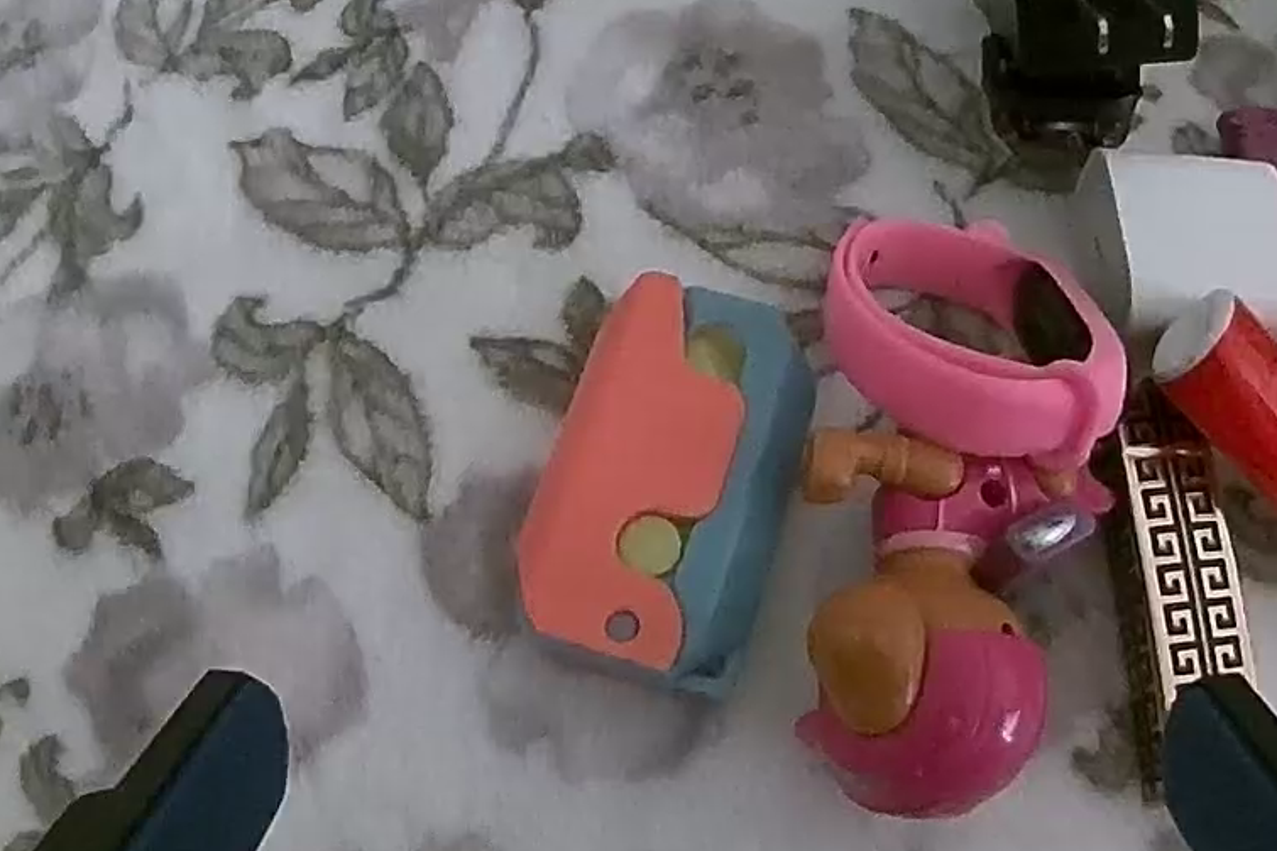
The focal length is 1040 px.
1. If the picture were gradually cropped from its right side, which of the pink dog toy or the gold-patterned bar would survive longer?
the pink dog toy
2. If the arm slides the pink dog toy to the left in the image, does that move it away from or toward the gold-patterned bar?
away from
